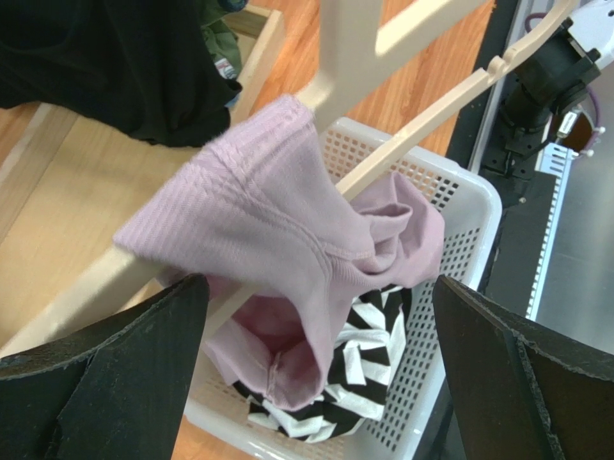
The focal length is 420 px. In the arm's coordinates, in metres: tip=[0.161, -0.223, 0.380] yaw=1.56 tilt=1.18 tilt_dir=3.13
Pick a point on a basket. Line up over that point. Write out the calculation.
Basket: at (474, 206)
Where the gripper would land: (321, 342)
Offset right in the picture: about 0.170 m
Offset up in the picture: about 0.145 m
Picture right, in the arm's axes = (cos(yaw), sin(yaw)) = (cos(1.56), sin(1.56)) = (0.011, 1.000)
Picture up, in the arm's axes = (-sin(yaw), cos(yaw)) = (-1.000, 0.011)
Move = offset right * picture right + offset up * picture up = 0.170 * (0.011, 1.000) + 0.145 * (-1.000, 0.011) = (-0.143, 0.172) m
Goal = tip + move = (0.161, -0.223) + (-0.143, 0.172) = (0.018, -0.051) m
Length of the move = sqrt((-0.143)^2 + 0.172^2) = 0.224 m
Already lined up (within 0.02 m)? 0.224 >= 0.02, so no
